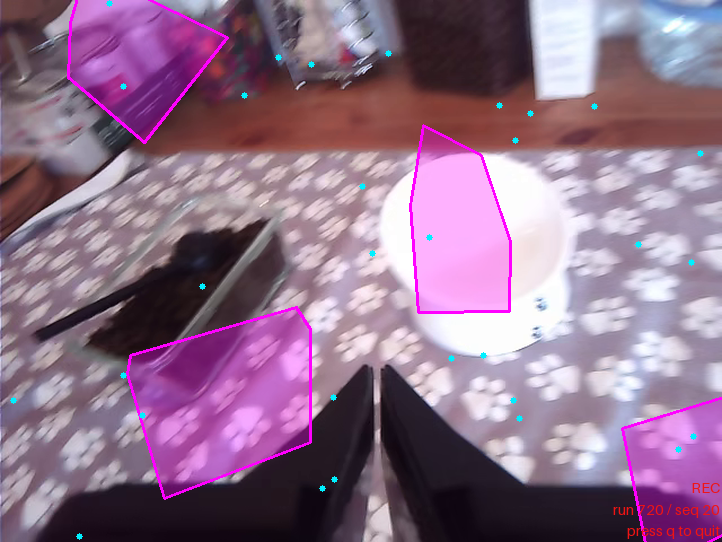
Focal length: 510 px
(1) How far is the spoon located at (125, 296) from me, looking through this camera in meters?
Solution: 0.42
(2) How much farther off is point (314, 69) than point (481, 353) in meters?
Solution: 0.38
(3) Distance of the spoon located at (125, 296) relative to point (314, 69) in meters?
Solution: 0.46
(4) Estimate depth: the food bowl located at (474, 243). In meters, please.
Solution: 0.39
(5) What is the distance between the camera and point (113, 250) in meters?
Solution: 0.59
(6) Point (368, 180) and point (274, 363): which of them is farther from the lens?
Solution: point (368, 180)
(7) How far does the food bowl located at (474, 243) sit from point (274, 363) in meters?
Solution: 0.18
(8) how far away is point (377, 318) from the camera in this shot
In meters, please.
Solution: 0.41
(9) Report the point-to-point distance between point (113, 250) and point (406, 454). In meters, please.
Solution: 0.58
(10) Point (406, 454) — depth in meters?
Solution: 0.09
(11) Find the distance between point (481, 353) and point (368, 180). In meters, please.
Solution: 0.26
